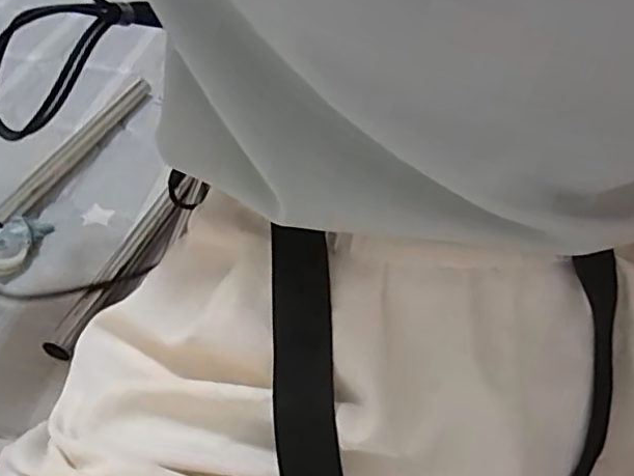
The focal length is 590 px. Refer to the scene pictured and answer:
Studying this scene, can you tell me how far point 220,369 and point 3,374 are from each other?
0.755ft

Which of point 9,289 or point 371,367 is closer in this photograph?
point 371,367

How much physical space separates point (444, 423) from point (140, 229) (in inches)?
13.40

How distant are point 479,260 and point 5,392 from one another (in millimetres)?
356

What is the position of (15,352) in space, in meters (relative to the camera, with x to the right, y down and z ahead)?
(-0.225, 0.085, 0.454)

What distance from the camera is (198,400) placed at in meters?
0.304

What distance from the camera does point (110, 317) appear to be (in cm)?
36.5

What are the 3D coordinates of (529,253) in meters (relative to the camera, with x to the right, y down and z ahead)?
(0.101, 0.007, 0.277)

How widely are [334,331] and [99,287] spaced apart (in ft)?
0.869

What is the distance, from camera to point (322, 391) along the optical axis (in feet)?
0.927

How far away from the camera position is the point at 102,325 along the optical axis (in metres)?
0.367

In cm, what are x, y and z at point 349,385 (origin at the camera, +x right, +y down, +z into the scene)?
(1.5, 7.0, 27.9)

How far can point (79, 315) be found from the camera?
0.458 m

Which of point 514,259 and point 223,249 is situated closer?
point 514,259

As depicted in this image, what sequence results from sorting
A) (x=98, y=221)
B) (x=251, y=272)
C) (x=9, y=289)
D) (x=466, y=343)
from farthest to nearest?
1. (x=98, y=221)
2. (x=9, y=289)
3. (x=251, y=272)
4. (x=466, y=343)

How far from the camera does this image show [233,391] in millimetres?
301

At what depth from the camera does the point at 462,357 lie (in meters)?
0.271

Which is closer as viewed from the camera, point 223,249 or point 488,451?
point 488,451

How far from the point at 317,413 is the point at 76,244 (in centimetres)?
34.0

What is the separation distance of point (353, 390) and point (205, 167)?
0.416 feet

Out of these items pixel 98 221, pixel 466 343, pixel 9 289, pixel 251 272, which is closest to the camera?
pixel 466 343

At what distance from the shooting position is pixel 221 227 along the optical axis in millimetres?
319

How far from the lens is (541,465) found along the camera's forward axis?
0.281 metres
